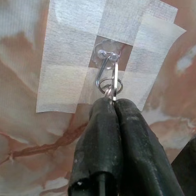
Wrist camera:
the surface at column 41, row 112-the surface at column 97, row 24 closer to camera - The surface at column 97, row 24
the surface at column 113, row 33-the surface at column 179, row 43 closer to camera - The surface at column 113, row 33
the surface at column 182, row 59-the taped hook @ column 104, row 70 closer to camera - The taped hook @ column 104, row 70
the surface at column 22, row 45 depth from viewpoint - 0.114 metres
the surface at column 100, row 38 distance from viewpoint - 0.127 metres
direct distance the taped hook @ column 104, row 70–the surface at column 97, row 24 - 0.039 metres
